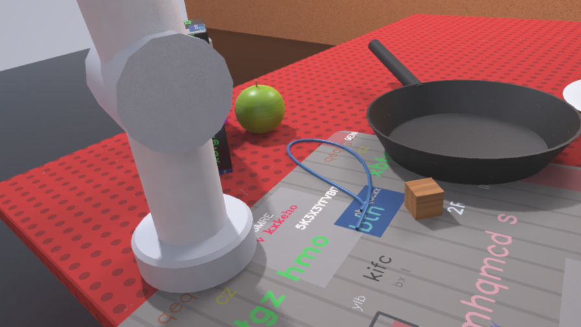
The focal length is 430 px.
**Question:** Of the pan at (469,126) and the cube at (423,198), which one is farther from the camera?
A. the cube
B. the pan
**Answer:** B. the pan

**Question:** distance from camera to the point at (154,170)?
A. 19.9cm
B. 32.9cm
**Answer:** B. 32.9cm

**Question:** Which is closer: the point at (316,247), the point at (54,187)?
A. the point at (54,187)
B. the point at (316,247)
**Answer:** B. the point at (316,247)

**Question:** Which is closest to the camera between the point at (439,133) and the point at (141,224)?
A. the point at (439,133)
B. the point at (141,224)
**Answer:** B. the point at (141,224)

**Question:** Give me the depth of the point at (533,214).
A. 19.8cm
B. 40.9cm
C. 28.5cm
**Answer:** B. 40.9cm

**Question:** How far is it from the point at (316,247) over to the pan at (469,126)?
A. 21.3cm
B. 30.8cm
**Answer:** B. 30.8cm

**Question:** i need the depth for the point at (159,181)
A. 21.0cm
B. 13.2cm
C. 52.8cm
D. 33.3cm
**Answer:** D. 33.3cm

